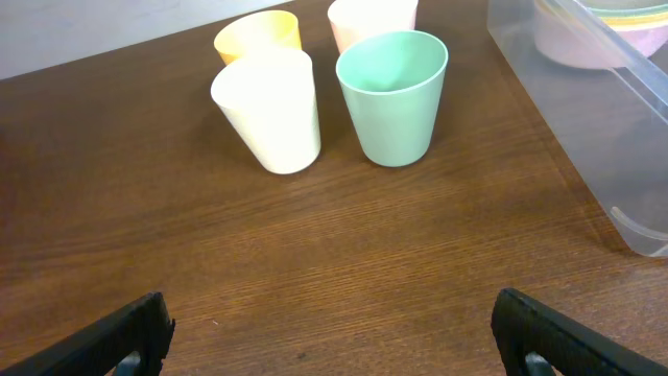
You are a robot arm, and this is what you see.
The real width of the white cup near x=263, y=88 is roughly 6.7 cm.
